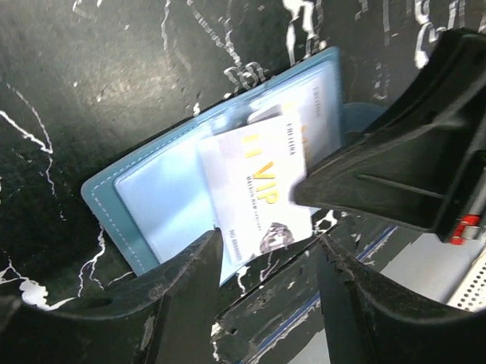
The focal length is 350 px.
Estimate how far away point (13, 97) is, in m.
0.112
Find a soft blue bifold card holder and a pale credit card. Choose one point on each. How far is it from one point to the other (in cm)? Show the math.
Soft blue bifold card holder: at (147, 198), depth ≈ 15.6 cm
Pale credit card: at (253, 161), depth ≈ 17.9 cm
Offset across the image ≈ 5.1 cm
Depth offset = 17.9 - 15.6 = 2.3 cm
Distance = √(offset across the image² + depth offset²) = √(5.1² + 2.3²) = 5.6 cm
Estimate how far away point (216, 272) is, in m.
0.129
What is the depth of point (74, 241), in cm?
14.5
